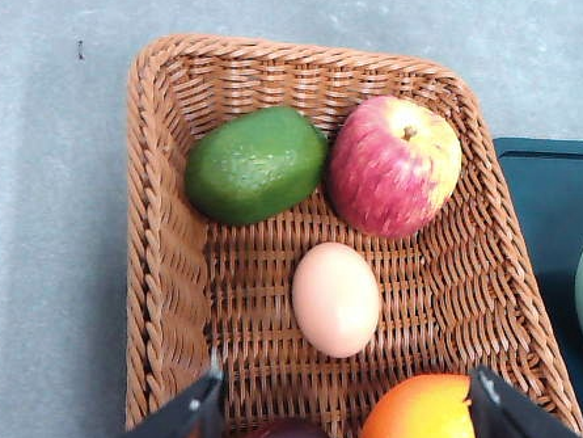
### How wide is the red-yellow apple from the gripper's point of view? In cm, please.
6.8 centimeters

### Please work out how wide the egg is. In cm, please.
4.4 centimeters

